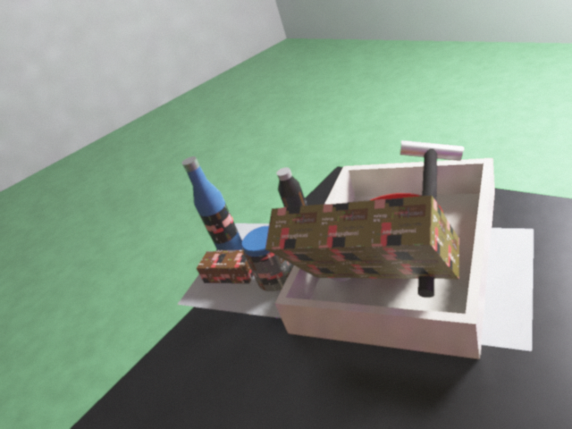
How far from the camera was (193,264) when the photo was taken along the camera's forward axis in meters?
2.089

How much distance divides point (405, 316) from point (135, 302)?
1.597m

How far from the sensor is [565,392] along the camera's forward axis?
56.8cm

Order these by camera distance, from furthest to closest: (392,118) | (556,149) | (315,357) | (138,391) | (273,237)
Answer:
(392,118) → (556,149) → (138,391) → (315,357) → (273,237)

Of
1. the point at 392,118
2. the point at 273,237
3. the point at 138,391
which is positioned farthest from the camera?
the point at 392,118

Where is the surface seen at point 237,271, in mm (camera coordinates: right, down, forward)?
(-95, 111, 896)

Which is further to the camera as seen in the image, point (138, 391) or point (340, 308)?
point (138, 391)

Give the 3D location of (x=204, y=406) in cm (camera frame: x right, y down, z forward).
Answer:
(-12.7, 29.7, 71.1)

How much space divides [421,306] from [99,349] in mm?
1491

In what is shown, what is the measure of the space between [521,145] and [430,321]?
173.9 centimetres

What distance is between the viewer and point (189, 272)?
2.050 meters

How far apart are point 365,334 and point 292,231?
198 mm

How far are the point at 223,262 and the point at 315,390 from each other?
336 millimetres

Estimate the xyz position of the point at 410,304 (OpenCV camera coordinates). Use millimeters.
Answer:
(203, 146, 746)

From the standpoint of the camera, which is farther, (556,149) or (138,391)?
(556,149)

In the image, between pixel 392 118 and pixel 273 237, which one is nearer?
pixel 273 237

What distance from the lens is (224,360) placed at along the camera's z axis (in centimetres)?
77.2

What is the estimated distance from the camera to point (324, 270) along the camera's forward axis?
2.433 feet

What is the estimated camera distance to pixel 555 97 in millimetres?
2300

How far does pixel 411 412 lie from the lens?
60.6 centimetres

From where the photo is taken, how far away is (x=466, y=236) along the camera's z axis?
831mm

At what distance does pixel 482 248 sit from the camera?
699 mm

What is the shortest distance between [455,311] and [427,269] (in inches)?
4.30
